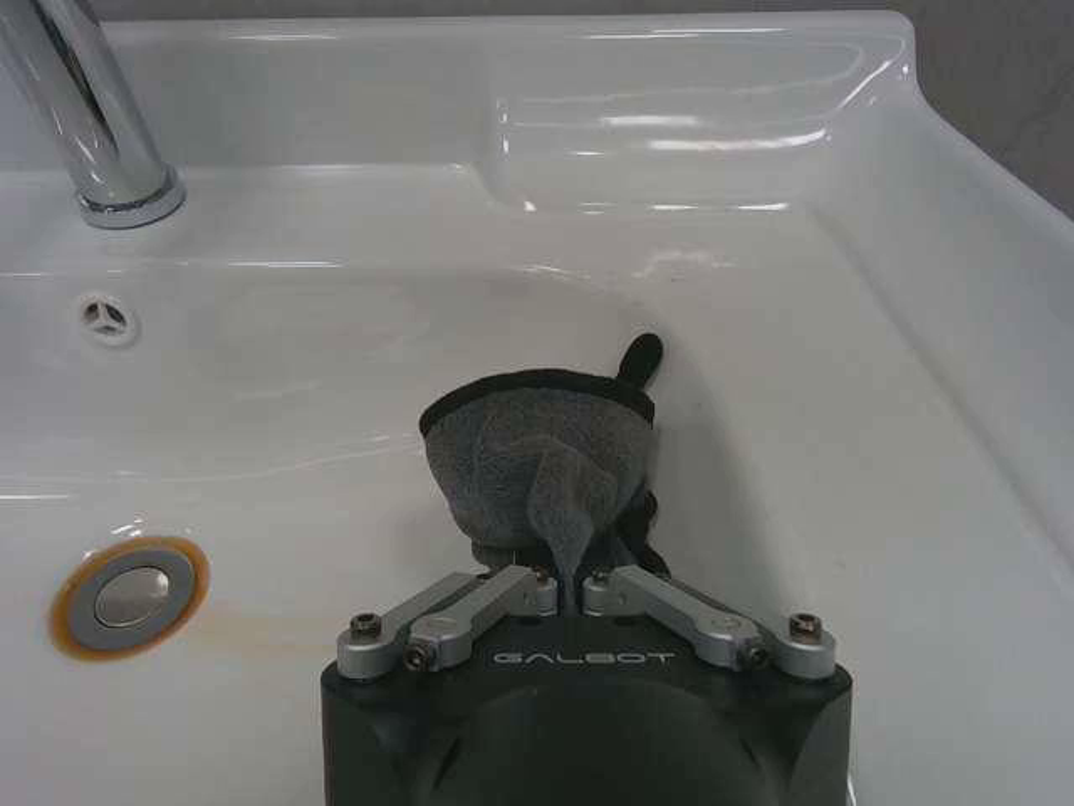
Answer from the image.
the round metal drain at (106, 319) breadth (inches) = 1
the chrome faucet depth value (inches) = 11
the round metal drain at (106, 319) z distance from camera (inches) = 12
